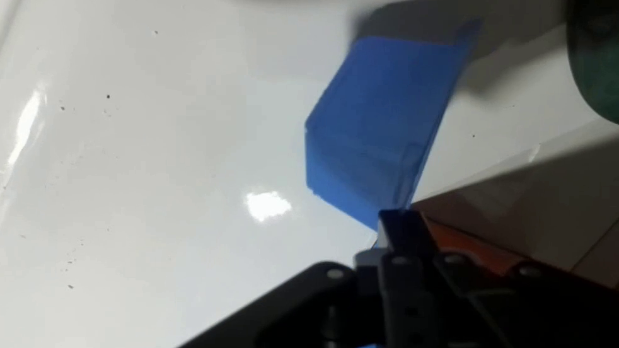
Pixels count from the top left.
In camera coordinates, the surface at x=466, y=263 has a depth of 0.127 m.
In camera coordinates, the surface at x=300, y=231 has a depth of 0.281 m.
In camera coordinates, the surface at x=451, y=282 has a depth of 0.116 m.
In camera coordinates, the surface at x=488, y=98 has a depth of 0.278 m.
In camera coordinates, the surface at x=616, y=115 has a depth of 0.313 m.
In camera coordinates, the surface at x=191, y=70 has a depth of 0.210 m.
